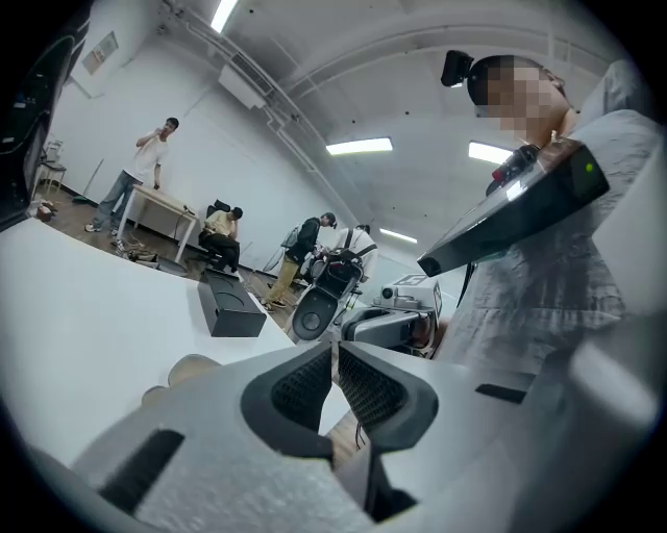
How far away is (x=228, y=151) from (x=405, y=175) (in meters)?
3.609

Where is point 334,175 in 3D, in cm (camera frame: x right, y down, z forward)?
(-1.6, -219.1, 349.3)

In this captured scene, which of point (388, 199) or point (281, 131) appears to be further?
point (388, 199)

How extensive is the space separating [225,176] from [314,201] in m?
2.101

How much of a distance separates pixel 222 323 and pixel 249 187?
3.254 metres

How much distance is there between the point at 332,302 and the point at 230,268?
1.953 m

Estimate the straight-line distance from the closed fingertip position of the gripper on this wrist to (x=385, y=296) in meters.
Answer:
0.141

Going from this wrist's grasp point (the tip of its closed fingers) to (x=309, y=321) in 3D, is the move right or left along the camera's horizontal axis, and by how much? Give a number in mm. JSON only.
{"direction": "left", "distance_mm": 221}

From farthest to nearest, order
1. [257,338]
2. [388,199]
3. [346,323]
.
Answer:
[388,199], [257,338], [346,323]

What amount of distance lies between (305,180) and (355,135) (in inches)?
59.18

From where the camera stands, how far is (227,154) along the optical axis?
217.2 centimetres

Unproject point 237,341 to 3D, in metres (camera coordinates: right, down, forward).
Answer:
(-0.247, 0.193, 0.338)

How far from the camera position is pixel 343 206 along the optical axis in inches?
165.98

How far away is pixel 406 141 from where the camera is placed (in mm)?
2225

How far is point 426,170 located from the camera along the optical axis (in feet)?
8.516

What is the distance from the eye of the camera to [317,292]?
1313 millimetres

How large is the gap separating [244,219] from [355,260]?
108.54 inches

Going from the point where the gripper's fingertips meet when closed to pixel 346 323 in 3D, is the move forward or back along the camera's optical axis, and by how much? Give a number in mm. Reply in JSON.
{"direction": "forward", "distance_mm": 46}

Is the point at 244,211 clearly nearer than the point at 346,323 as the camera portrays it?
No

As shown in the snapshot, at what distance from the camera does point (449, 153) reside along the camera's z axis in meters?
1.972

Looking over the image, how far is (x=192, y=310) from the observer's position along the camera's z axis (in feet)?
1.061

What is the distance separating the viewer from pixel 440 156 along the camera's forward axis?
2142mm

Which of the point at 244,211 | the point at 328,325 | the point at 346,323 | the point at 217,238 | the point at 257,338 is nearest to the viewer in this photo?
the point at 346,323

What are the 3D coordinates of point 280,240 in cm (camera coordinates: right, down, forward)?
(-129.8, -60.0, 365.6)

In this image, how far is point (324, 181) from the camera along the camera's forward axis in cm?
334.5

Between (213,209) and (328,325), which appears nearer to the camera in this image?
(328,325)

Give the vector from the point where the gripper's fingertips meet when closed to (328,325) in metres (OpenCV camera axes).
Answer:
(-0.055, 0.426, 1.104)
